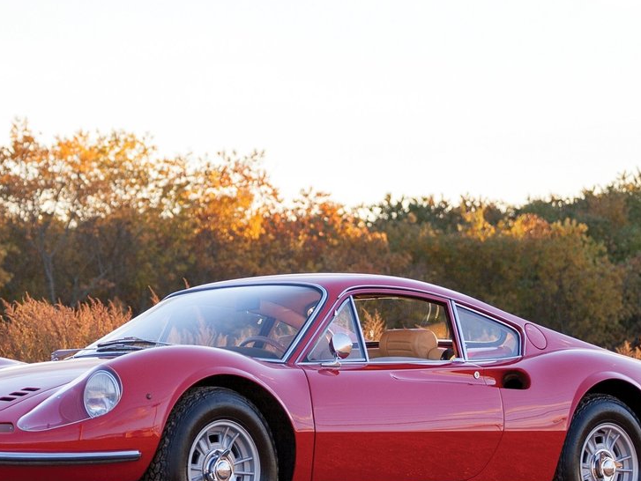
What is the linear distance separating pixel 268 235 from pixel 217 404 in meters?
48.1

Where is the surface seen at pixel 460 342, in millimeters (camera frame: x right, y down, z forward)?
(848, 617, 10058)

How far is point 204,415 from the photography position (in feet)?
27.3

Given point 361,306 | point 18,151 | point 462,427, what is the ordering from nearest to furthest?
point 462,427 → point 361,306 → point 18,151

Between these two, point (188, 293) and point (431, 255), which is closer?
point (188, 293)

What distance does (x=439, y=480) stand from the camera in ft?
31.1

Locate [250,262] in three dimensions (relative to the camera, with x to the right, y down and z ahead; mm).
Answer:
(-2296, 711, 54656)

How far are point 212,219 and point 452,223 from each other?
11.8m

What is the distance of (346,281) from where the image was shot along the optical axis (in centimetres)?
976

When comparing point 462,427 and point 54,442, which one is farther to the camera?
point 462,427

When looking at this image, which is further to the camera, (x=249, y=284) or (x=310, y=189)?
(x=310, y=189)

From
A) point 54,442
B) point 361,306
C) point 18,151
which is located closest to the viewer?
point 54,442

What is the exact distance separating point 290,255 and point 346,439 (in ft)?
153

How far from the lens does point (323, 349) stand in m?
9.22

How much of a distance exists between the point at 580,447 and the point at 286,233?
46.7 metres

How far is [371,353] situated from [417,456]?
83 centimetres

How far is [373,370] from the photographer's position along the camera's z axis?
933 cm

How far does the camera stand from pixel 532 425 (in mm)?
9889

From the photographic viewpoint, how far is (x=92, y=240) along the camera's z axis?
5391 cm

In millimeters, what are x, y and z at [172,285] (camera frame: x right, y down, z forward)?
(-4735, 1449, 52914)

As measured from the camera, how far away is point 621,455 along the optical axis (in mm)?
10472

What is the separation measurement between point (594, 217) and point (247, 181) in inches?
574

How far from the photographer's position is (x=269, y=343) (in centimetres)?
919
